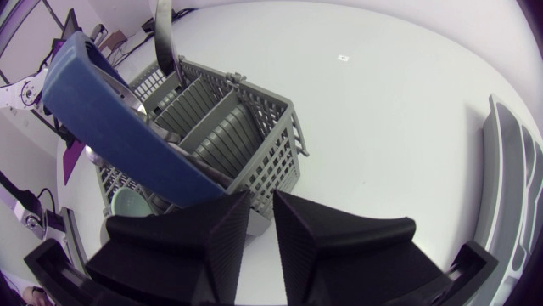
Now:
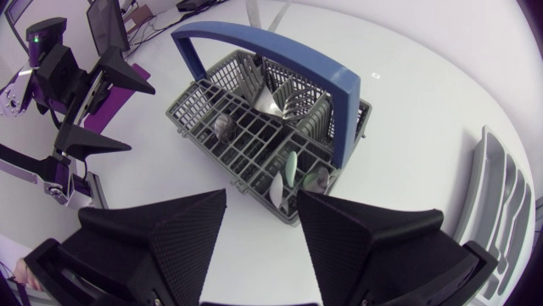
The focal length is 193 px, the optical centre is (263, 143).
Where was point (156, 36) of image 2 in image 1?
[123, 60]
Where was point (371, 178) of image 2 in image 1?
[346, 194]
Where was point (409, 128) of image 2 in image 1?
[395, 115]
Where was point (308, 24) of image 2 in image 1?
[264, 18]
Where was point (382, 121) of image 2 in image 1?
[356, 113]
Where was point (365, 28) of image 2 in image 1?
[329, 10]
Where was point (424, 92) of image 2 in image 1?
[409, 67]
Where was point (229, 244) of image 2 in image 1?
hidden
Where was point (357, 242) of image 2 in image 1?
on the gripper
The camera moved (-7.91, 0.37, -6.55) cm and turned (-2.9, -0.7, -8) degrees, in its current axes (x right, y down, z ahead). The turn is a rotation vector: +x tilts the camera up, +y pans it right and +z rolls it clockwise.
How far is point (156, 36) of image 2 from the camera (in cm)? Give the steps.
In image 1: (123, 60)
Lens distortion: too large to triangulate
Depth by eye ≈ 75.2 cm
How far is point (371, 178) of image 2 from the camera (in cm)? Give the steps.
In image 1: (346, 194)
Lens distortion: too large to triangulate
Depth by eye ≈ 25.7 cm
